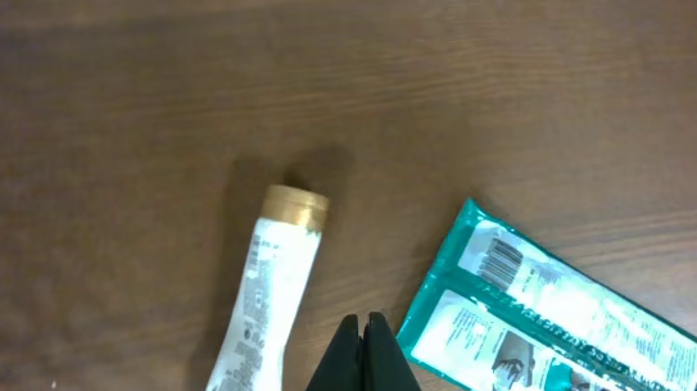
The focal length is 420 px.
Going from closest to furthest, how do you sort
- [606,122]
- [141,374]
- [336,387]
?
[336,387]
[141,374]
[606,122]

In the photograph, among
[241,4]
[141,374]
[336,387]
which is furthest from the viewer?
[241,4]

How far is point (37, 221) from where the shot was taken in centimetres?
32.3

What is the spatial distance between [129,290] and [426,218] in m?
0.24

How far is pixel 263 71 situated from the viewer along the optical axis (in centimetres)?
34.9

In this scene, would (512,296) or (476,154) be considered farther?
(476,154)

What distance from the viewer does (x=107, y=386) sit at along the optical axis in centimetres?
31.8

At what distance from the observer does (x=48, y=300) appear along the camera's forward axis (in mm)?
319

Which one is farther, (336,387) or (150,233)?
(150,233)

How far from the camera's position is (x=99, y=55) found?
33.8 cm

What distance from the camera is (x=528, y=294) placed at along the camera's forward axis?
337 mm

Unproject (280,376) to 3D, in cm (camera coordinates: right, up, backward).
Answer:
(-4.7, -12.6, -29.4)

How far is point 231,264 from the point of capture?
333 mm

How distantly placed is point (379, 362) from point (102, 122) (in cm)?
33.9

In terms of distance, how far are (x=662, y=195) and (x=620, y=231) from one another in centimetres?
5.7

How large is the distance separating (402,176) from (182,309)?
20.4cm

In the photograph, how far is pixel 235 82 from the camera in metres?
0.35

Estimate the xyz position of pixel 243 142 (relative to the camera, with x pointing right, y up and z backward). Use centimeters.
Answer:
(-8.5, 4.3, -34.3)

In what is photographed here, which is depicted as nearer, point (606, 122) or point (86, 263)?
point (86, 263)

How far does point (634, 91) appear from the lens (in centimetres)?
38.1

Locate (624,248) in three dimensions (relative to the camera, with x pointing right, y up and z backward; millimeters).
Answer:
(251, -48, -366)

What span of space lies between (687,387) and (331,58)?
0.42 meters

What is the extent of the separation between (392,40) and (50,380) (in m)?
0.38
